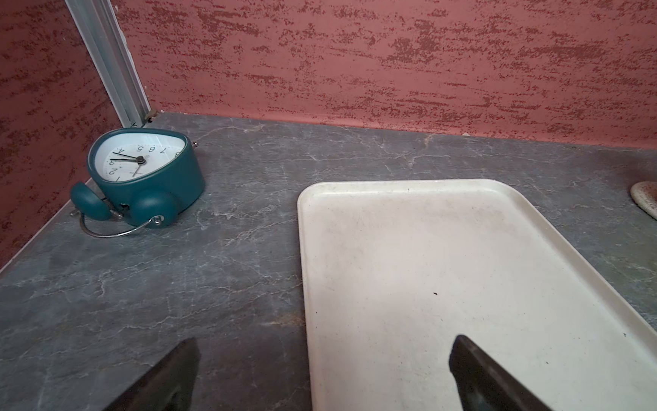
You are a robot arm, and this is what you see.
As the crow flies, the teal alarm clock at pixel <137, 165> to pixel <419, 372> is 27.9 cm.
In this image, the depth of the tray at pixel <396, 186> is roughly 30.7 cm.
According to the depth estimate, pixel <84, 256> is 21.8 cm from the camera.
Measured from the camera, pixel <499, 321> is 20.9 cm away.
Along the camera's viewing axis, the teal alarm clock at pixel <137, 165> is 22.7 cm out.
